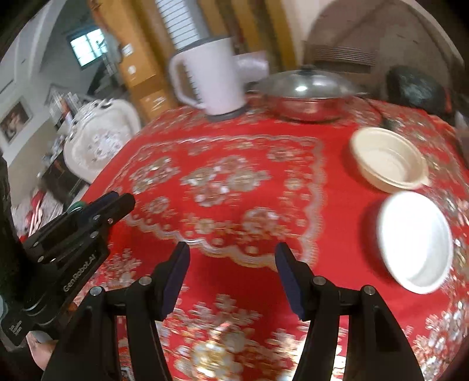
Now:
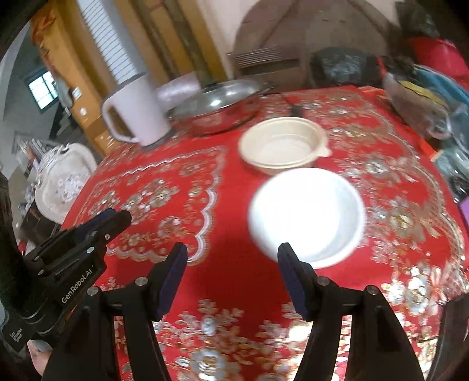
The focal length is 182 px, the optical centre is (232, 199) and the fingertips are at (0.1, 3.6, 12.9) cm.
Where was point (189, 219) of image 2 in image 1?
[289, 216]
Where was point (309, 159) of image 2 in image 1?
[415, 184]
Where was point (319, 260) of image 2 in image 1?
[411, 285]
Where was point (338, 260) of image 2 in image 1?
[432, 290]
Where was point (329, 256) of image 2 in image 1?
[423, 284]
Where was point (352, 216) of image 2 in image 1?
[444, 250]
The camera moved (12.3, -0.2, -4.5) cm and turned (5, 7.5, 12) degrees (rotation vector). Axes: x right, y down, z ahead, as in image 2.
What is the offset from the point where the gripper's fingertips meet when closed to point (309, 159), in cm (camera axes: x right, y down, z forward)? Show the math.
Same point in image 1: (415, 184)
Lens distortion: too large to triangulate
Estimated depth ~ 22.7 cm
Right of the camera ~ 10.5 cm
Down from the camera ~ -5.4 cm
Offset = (right, down, depth) - fingertips = (10.5, -5.4, 22.7) - (0.1, 3.6, 12.9) = (10.4, -9.0, 9.8) cm
Between the fingers? no
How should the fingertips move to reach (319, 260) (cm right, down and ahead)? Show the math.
Same point in image 1: (411, 285)
Lens distortion: too large to triangulate
Estimated depth ~ 15.6 cm
Right of the camera ~ 8.5 cm
Down from the camera ~ 6.0 cm
Offset = (right, down, depth) - fingertips = (8.5, 6.0, 15.6) - (0.1, 3.6, 12.9) = (8.4, 2.4, 2.7) cm
Between the fingers? no
